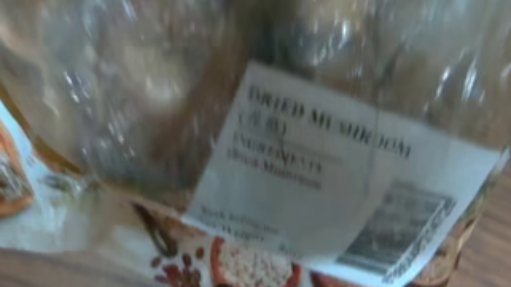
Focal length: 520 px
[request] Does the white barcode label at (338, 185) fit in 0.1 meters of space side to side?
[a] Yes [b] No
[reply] [a] Yes
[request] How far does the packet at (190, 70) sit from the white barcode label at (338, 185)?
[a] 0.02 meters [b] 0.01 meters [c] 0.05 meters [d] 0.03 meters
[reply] [d] 0.03 meters
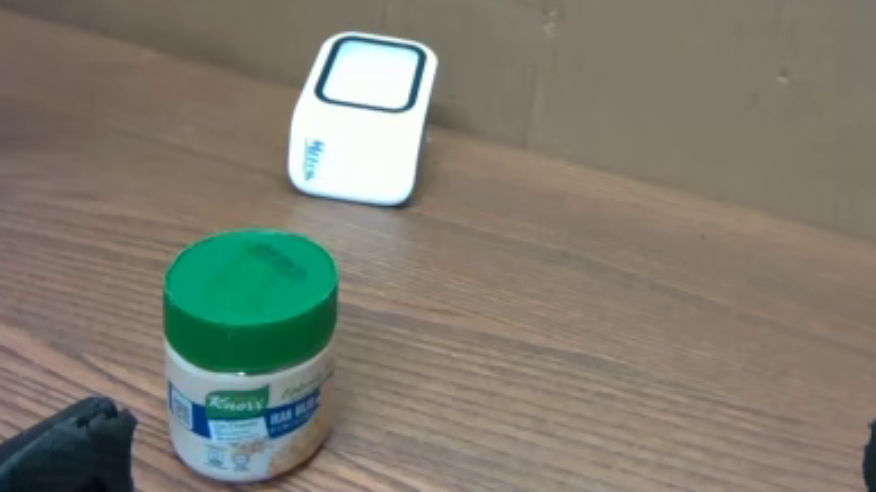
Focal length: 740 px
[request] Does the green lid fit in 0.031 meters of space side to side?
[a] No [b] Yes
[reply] [a] No
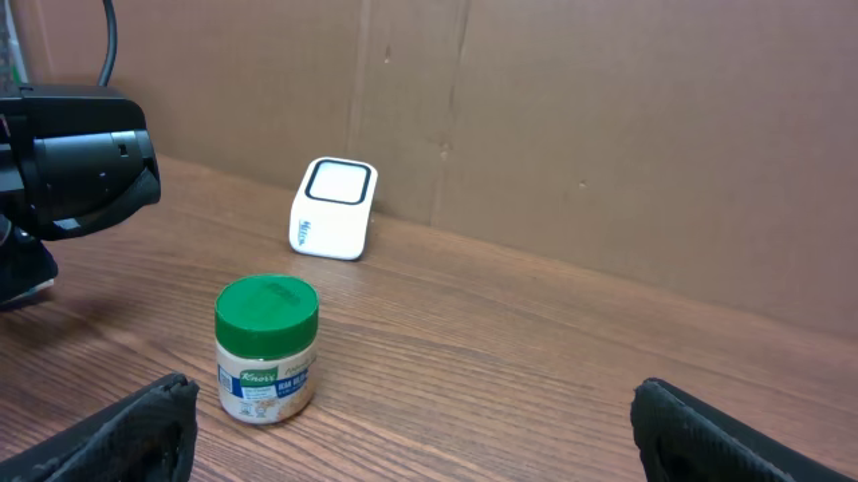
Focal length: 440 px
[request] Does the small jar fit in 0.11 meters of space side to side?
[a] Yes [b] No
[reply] [a] Yes
